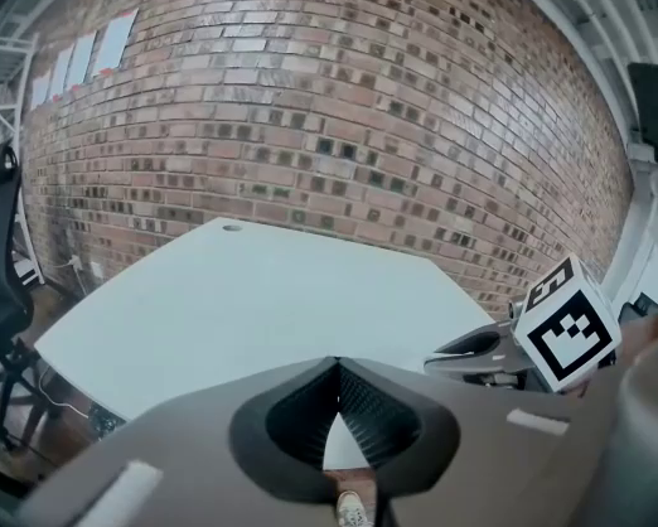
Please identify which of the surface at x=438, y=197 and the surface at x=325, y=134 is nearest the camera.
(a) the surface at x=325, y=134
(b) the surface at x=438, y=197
a
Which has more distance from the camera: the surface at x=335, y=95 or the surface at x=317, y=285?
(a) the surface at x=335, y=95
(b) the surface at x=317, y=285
a
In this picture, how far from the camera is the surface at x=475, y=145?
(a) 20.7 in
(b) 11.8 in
a
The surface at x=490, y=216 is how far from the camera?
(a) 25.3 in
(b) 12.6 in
a
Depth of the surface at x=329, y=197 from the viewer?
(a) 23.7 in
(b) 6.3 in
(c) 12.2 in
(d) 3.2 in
a
